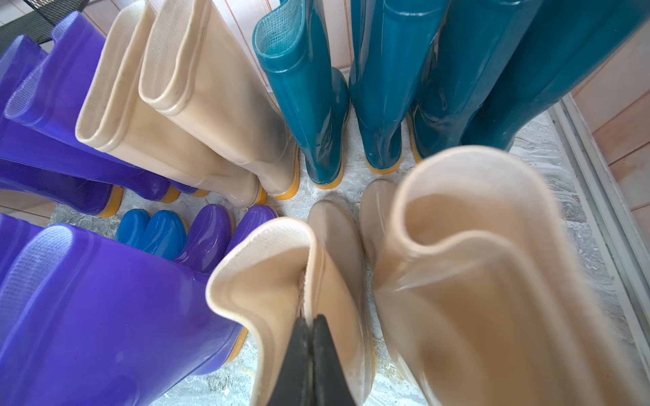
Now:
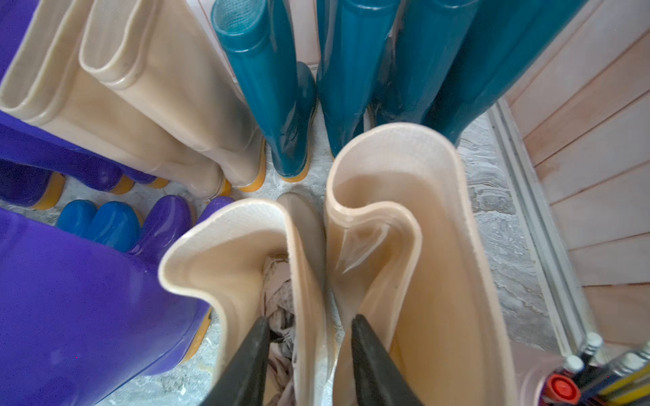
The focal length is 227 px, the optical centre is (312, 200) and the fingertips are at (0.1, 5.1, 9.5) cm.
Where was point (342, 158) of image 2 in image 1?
[406, 186]
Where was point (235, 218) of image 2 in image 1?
[270, 236]
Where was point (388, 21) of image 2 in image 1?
[434, 25]
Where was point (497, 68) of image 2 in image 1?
[566, 62]
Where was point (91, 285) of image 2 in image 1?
[150, 293]
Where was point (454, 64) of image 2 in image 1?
[510, 62]
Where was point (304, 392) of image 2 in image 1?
out of view
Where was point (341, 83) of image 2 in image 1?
[380, 90]
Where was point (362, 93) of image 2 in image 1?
[402, 99]
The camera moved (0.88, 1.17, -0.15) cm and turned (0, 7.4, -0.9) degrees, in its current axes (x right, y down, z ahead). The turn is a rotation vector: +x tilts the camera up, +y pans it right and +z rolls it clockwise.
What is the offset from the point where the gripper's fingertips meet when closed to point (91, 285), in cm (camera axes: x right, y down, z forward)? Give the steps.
Same point in image 1: (150, 293)
Lens distortion: small
Corrected for the turn = (150, 293) rotated by (0, -7.4, 0.9) degrees = (99, 300)
Shift in y = 300 − 285 = 15 px
Pixels from centre = 300 − 200 = 100 px
Depth = (focal length × move down − pixels from centre × move ahead) ÷ shift = (227 × 1.17 − 100 × (-0.15)) ÷ 15 = (265.59 − (-15)) ÷ 15 = 280.59 ÷ 15 = 18.7 cm
Right of the camera ≈ -18.2 cm
Down from the camera ≈ 6.5 cm
From the fingertips = (right, down, depth) − fingertips = (-18.2, 6.5, 18.7) − (0.1, 5.1, 9.5) = (-18.3, 1.4, 9.2) cm
If I closed now, would that point be between the fingertips? no
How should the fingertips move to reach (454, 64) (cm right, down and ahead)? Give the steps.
Same point in image 1: (510, 62)
Lens distortion: small, but non-square pixels can throw off triangulation
Depth by eye ≈ 23.0 cm
Right of the camera ≈ 14.5 cm
Down from the camera ≈ -12.8 cm
From the fingertips = (right, down, depth) − fingertips = (14.5, -12.8, 23.0) − (0.1, 5.1, 9.5) = (14.4, -17.9, 13.5) cm
If I closed now, would that point be between the fingertips? no
